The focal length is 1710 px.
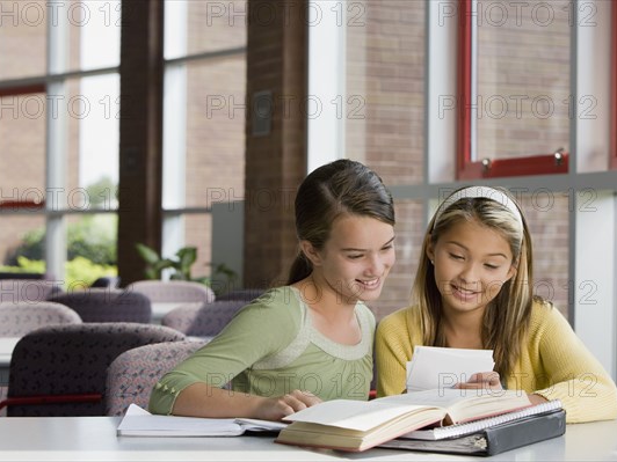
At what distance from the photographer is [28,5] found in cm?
1872

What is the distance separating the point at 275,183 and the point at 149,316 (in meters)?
3.00

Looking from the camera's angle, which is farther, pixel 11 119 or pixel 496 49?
pixel 11 119

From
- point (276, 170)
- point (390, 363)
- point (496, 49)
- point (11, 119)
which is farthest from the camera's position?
point (11, 119)

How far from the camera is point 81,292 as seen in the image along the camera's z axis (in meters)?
7.17

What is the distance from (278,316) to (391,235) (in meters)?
0.27

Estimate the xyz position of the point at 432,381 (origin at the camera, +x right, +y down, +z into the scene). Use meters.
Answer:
(0.21, 0.26, 2.98)

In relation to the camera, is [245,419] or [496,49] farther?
[496,49]

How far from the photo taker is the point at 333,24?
32.2 feet

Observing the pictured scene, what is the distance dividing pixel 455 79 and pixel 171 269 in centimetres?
460

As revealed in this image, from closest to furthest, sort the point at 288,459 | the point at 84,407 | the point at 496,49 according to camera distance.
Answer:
1. the point at 288,459
2. the point at 84,407
3. the point at 496,49

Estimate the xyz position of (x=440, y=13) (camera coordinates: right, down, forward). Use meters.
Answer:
(0.66, -1.09, 8.57)

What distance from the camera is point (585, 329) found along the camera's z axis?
6.77 m

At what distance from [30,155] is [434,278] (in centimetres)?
1768

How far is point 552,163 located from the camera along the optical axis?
7.33 m

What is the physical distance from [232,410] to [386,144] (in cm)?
637

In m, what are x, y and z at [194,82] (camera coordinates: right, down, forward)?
(-0.89, -1.16, 13.39)

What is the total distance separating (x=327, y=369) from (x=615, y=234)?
372cm

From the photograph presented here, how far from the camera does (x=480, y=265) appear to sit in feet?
11.1

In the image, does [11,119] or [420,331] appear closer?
[420,331]

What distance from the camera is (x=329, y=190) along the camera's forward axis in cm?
331

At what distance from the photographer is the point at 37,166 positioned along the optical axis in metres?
20.9

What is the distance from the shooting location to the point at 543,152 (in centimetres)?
746
